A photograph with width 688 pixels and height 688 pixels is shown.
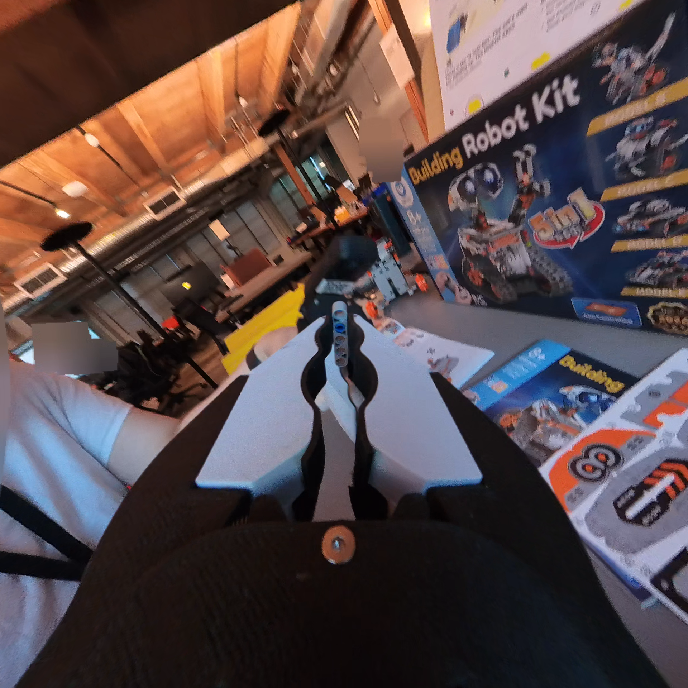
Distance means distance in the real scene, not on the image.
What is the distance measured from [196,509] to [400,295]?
2.011 feet

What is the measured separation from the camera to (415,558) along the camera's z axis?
48 millimetres

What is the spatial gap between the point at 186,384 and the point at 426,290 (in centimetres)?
425.5

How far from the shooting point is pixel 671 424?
0.19m

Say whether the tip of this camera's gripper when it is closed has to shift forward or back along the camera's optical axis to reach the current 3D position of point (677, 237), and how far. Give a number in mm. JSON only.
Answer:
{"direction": "forward", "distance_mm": 40}

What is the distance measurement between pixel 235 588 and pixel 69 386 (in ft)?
1.67

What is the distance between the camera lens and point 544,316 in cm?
33.7

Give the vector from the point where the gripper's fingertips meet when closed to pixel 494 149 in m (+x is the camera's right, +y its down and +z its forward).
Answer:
(0.134, -0.158, 0.101)

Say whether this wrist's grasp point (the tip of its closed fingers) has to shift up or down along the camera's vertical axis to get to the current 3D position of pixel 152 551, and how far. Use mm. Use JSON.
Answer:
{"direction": "down", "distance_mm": 51}

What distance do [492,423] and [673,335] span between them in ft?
0.92

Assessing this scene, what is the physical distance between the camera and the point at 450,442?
0.238ft

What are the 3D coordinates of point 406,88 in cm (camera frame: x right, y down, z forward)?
(66.2, -271.7, 307.2)

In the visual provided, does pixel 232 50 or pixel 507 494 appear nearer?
pixel 507 494

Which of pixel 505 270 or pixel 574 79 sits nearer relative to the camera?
pixel 574 79

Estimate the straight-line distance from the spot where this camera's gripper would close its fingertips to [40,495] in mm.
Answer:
418

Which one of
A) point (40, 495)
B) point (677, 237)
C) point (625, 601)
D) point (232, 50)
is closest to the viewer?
point (625, 601)

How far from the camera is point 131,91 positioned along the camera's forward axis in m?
2.55

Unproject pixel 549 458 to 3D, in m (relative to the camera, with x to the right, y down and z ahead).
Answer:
(0.153, 0.085, 0.214)

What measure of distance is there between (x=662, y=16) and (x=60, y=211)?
22.423 ft

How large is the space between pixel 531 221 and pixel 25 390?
1.989 ft

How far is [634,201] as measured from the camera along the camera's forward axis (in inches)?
7.83

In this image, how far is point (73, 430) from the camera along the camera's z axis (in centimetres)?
37.9

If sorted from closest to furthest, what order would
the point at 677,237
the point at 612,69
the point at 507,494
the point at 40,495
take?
1. the point at 507,494
2. the point at 612,69
3. the point at 677,237
4. the point at 40,495

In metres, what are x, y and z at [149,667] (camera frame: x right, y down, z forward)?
(-0.026, 0.043, 0.038)

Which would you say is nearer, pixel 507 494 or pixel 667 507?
pixel 507 494

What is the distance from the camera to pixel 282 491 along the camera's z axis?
0.07 m

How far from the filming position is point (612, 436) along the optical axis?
20.3 centimetres
